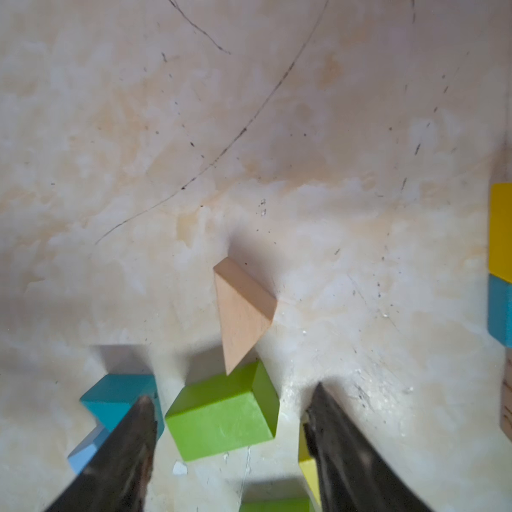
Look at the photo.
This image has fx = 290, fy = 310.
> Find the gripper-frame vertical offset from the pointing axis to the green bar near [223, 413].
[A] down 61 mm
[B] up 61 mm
A
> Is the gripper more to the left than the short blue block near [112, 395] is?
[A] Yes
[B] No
B
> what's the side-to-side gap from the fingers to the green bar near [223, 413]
Left 6 mm
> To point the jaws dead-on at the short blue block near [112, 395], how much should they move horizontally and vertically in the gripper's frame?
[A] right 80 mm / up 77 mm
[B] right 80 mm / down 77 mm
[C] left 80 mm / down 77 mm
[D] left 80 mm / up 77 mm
C
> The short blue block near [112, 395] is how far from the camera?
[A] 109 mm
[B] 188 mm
B
